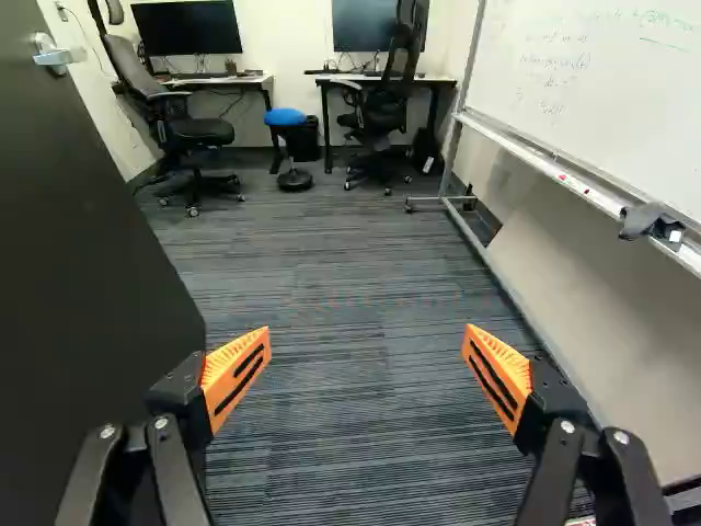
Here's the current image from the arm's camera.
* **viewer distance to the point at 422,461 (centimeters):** 82.8
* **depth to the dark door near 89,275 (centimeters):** 54.7
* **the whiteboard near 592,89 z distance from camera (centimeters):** 78.1
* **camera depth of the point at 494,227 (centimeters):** 179.7
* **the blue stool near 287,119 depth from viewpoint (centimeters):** 188.4
